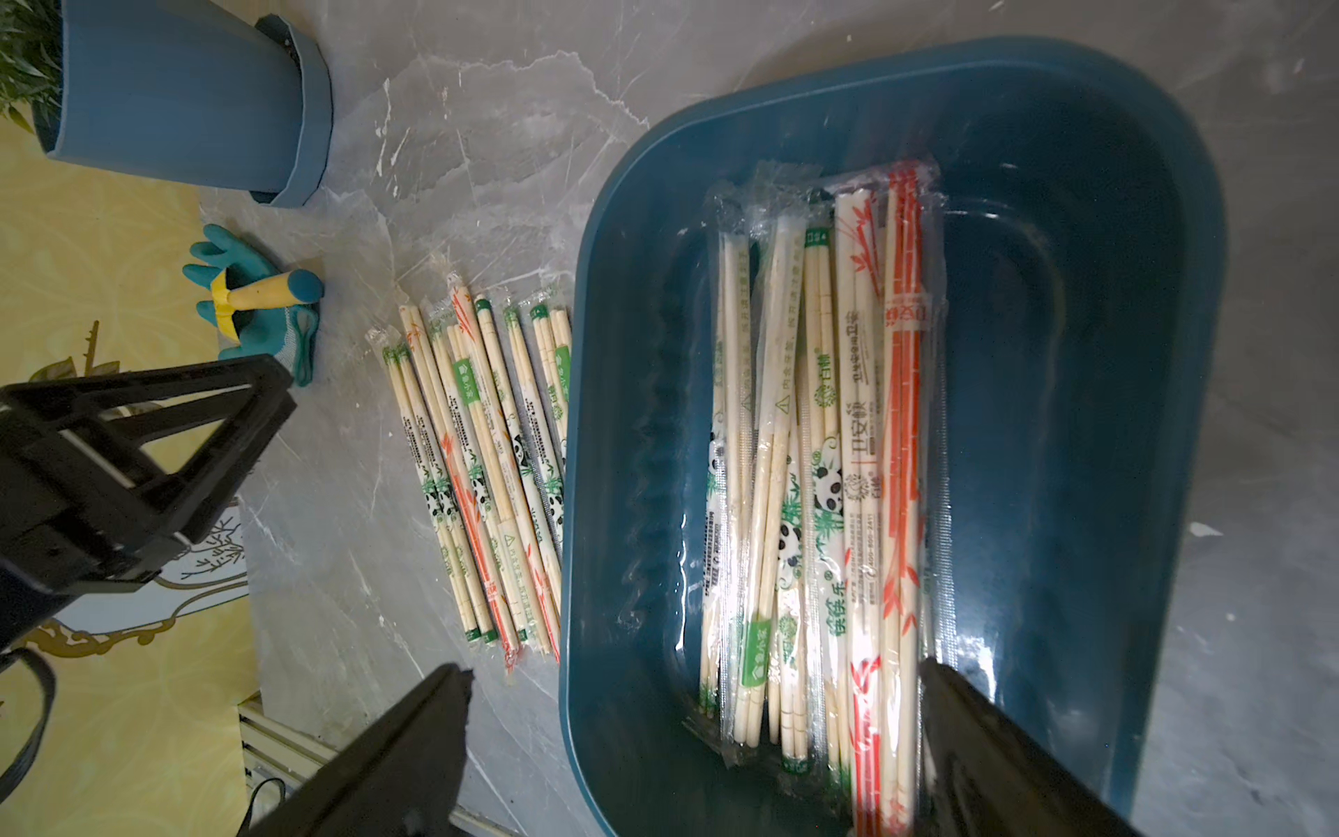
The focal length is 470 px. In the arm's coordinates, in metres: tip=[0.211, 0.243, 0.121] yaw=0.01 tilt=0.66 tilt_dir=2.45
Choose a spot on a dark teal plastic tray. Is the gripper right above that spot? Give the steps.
Dark teal plastic tray: at (1081, 184)
Where the gripper would land: (811, 550)
Gap right in the image ≈ 0.072 m
Gap up in the image ≈ 0.108 m
Image right, in the arm's axes = (cos(yaw), sin(yaw)) = (cos(0.01), sin(0.01)) = (1.000, 0.010)
Image up, in the arm's axes = (-sin(yaw), cos(yaw)) = (-0.010, 1.000)
Move = gap right × image right + gap up × image up = 0.072 × (1.000, 0.010) + 0.108 × (-0.010, 1.000) = (0.071, 0.109) m
Target = tip + move = (0.211, 0.243) + (0.071, 0.109) = (0.282, 0.352) m
Length of the move = √(0.071² + 0.109²) = 0.130 m
Lined up (within 0.02 m)? 0.130 ≥ 0.02, so no
